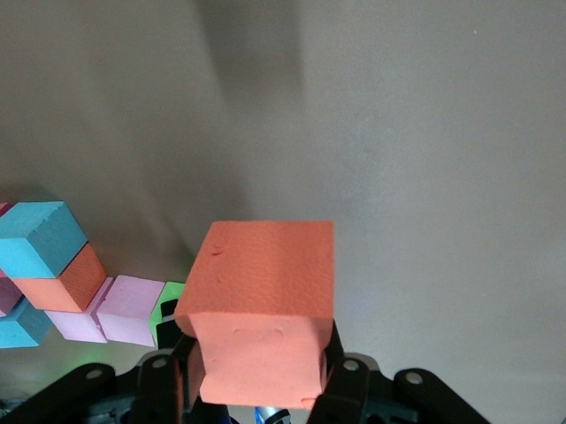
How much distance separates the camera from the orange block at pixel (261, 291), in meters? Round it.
Close to 0.13 metres.

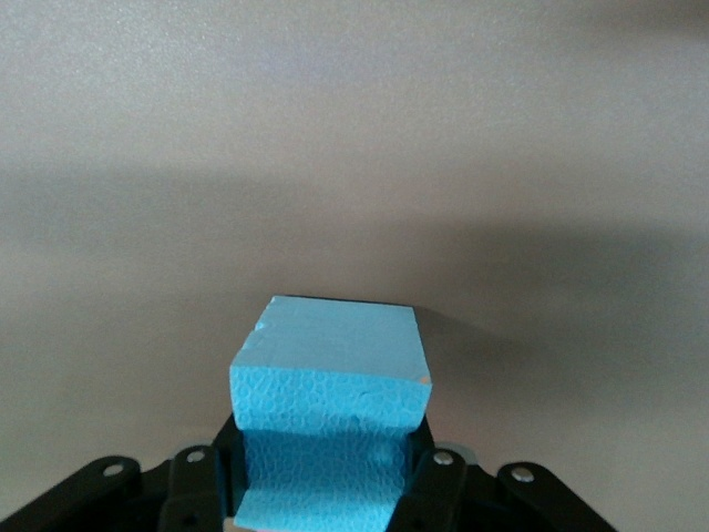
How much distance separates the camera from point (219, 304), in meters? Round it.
Close to 0.19 metres.

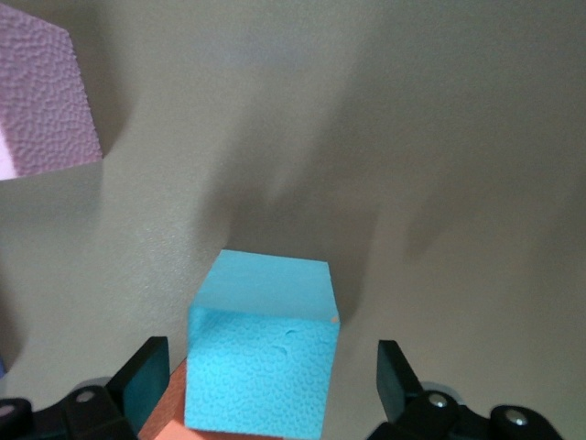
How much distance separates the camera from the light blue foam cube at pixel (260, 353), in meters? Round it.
Close to 0.14 metres.

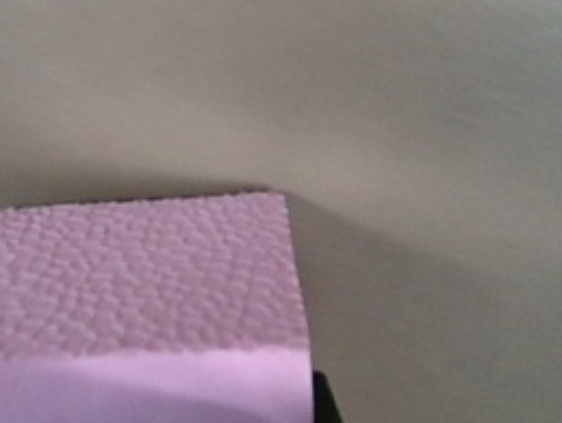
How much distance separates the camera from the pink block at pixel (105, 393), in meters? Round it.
Close to 0.12 metres.

